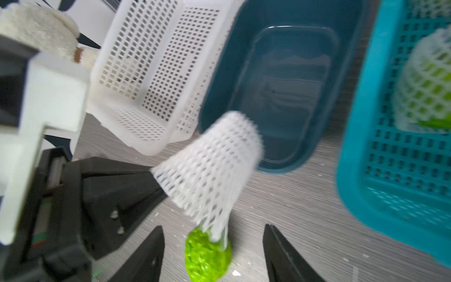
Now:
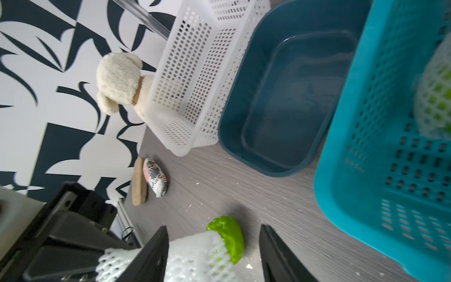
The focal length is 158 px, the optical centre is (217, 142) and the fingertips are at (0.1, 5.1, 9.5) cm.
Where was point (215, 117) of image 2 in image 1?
[192, 106]
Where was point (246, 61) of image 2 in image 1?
[229, 43]
